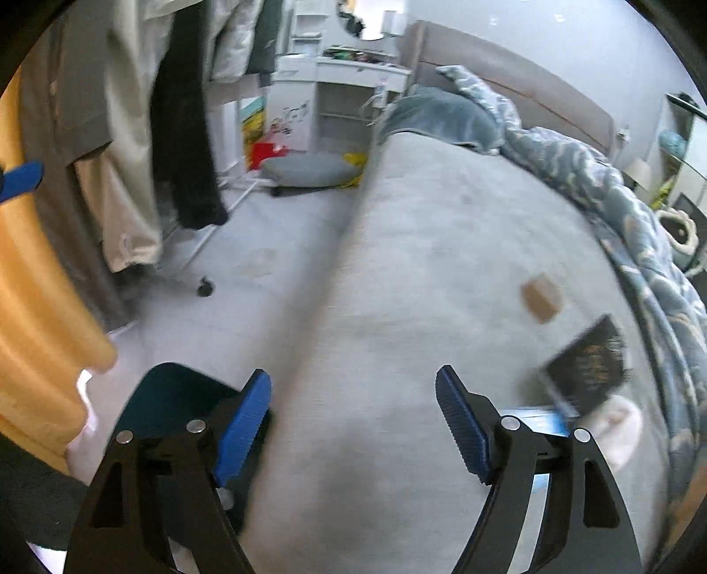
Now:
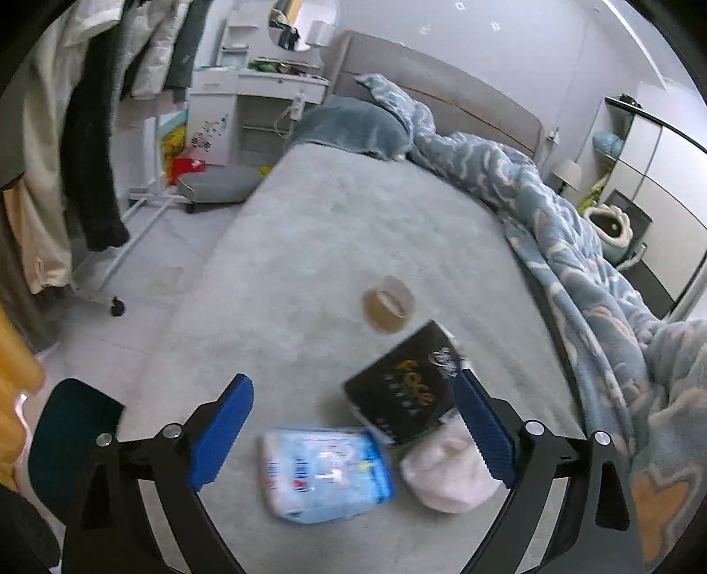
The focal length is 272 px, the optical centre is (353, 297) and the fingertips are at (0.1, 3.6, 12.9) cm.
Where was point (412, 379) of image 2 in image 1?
[593, 361]
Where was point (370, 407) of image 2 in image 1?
[564, 386]
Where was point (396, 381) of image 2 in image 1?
[583, 363]
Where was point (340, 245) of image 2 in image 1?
[484, 238]
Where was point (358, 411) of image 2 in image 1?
[554, 390]
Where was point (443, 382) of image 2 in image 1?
[614, 364]
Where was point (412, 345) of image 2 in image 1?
[595, 333]
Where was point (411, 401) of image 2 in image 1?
[592, 379]
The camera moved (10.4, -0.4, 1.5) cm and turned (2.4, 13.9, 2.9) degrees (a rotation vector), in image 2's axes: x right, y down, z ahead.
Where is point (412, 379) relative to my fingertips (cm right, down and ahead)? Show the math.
Same point in image 1: (593, 361)
Lens distortion: too large to triangulate
Estimated depth ≈ 15.2 cm
Right of the camera ≈ 3.5 cm
Down from the camera ≈ 4.8 cm
Offset = (right, down, depth) - fingertips = (3.5, 4.8, 15.2) - (0.1, 3.6, 12.9) = (3.4, 1.2, 2.3) cm
Would the fingertips close on that exact spot? no
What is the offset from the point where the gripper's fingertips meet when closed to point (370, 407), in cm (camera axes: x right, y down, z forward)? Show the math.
Same point in image 1: (564, 386)
Lens distortion: too large to triangulate
Estimated depth ≈ 15.6 cm
Right of the camera ≈ 1.0 cm
Down from the camera ≈ 6.7 cm
Offset = (right, down, depth) - fingertips = (1.0, 6.7, 15.6) - (0.1, 3.6, 12.9) = (0.9, 3.1, 2.7) cm
Would the fingertips close on that exact spot? no
